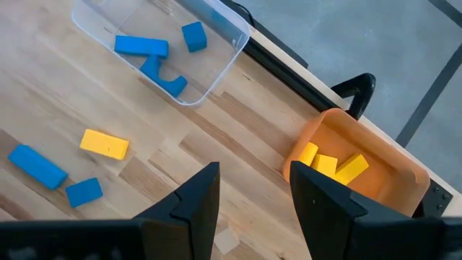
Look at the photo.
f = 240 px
In the wrist camera frame, the gripper points at the plain cube at 195,35 by going up.
In tool coordinates, the vertical delta from the gripper's pointing axis to the orange tray at 393,181 is 16.3 centimetres down.
In the gripper's forward direction, the gap from the tips to the yellow bar at 105,144 measures 21.7 centimetres.
In the pointing direction, the distance still to close between the jaws and the plain cube at 195,35 is 27.7 centimetres.
The lateral move that lines the hand up with the yellow bar at 105,144 is 20.2 centimetres left.
The orange tray at 393,181 lies ahead of the gripper tips, along the gripper axis, by 24.3 centimetres.
